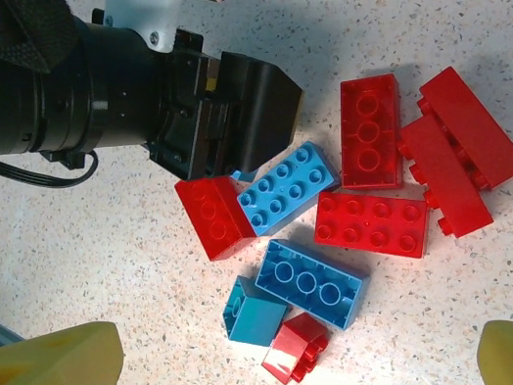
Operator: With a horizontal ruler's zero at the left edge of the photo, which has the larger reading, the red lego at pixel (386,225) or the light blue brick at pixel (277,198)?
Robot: the red lego
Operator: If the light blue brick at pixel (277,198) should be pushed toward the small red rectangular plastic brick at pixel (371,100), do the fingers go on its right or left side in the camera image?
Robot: left
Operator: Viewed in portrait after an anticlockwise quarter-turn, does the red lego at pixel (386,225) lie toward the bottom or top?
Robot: top
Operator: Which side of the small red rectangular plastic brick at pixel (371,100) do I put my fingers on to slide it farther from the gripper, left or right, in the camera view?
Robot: left
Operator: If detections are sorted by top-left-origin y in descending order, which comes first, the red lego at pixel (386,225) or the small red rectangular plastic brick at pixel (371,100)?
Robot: the red lego
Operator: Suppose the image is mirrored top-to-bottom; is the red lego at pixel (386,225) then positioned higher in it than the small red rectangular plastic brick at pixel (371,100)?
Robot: yes
